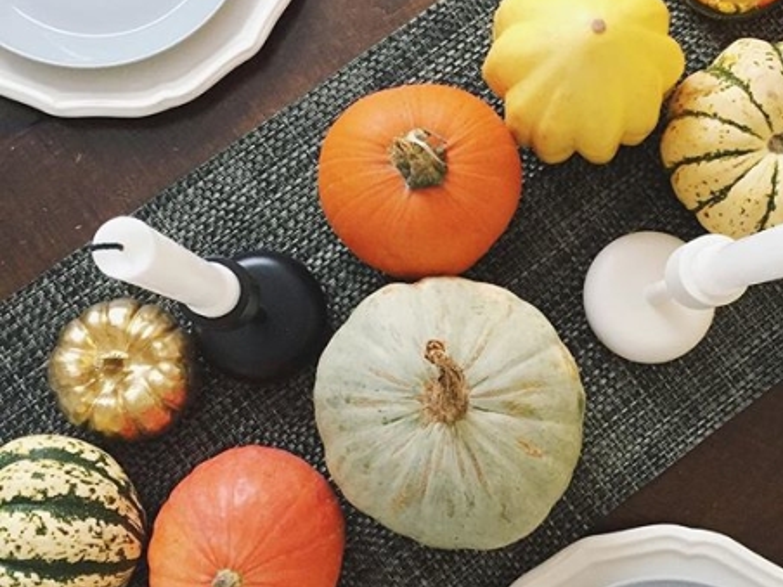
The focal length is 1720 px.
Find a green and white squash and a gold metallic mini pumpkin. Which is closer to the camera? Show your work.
Green and white squash: pixel (449, 412), depth ~ 96.2 cm
Gold metallic mini pumpkin: pixel (122, 369), depth ~ 106.9 cm
Comparison: 96.2 < 106.9
Closer to the camera: green and white squash
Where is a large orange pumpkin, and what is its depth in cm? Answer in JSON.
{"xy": [246, 554], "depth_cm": 98.4}
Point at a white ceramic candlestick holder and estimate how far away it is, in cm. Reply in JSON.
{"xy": [700, 279], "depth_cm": 100.8}
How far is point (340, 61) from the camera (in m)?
1.16
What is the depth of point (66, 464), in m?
1.03
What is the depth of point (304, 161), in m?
1.14
